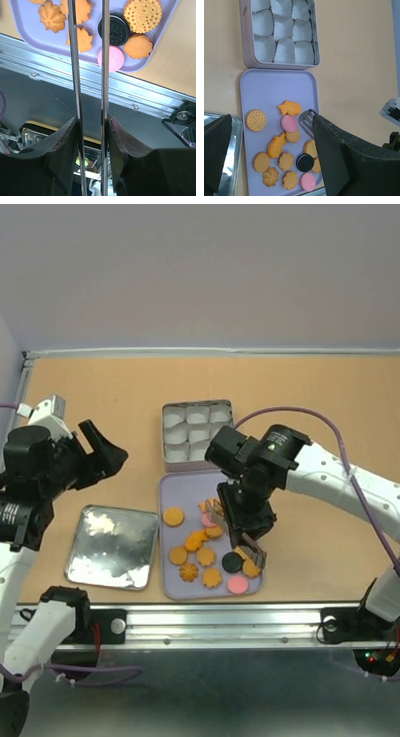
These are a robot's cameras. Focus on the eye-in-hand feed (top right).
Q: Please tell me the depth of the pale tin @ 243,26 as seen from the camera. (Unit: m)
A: 0.404 m
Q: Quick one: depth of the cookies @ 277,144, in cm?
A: 42.0 cm
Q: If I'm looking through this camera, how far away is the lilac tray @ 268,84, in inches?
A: 17.3 in
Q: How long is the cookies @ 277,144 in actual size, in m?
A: 0.064 m
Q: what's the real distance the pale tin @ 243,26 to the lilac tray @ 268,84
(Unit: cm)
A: 14.3 cm
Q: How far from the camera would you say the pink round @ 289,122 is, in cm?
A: 44.5 cm
